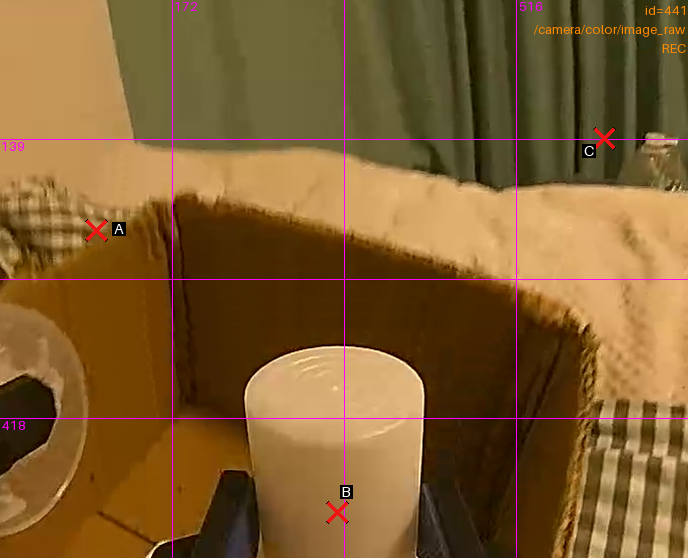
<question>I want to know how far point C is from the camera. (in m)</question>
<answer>2.141m</answer>
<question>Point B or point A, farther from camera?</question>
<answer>point A</answer>
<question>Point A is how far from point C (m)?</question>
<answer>2.048m</answer>
